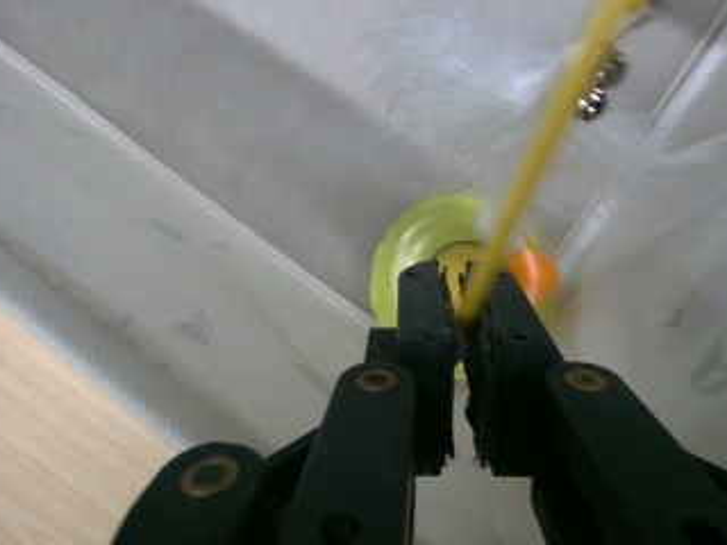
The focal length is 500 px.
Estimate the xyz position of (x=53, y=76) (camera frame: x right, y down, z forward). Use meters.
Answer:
(-0.183, -0.117, 0.309)

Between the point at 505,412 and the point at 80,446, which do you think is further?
the point at 80,446

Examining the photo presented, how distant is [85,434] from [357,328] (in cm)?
19.3

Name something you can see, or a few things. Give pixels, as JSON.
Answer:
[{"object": "yellow stick", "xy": [539, 146]}]

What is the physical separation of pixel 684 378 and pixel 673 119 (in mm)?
191

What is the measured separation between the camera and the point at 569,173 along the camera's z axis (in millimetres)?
257

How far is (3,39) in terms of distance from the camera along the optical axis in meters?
0.31

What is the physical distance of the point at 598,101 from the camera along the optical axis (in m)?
0.25

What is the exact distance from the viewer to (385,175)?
274 millimetres

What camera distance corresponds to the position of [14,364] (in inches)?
13.17

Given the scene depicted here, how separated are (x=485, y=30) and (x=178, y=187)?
0.19 m

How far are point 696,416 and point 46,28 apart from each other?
0.38 metres

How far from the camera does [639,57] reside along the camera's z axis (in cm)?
24.8

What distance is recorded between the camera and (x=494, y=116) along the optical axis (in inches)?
10.29

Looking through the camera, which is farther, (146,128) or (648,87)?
(146,128)

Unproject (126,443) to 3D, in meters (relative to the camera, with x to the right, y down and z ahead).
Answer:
(-0.148, 0.107, 0.322)

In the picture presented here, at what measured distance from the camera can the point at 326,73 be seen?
10.93 inches

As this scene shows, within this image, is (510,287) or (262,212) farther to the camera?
(262,212)
